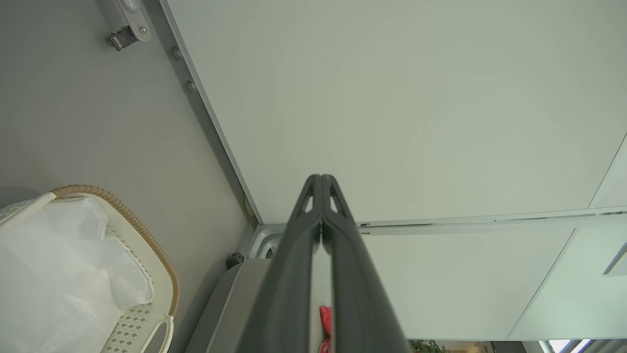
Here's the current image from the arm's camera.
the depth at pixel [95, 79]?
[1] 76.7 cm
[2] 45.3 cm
2
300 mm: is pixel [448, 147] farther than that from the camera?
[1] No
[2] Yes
2
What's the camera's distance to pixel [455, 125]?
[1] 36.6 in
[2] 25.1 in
2
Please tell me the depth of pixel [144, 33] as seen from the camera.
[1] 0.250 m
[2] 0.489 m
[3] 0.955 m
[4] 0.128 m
2
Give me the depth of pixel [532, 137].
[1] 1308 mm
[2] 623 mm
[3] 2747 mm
2
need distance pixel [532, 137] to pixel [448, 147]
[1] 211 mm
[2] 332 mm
1
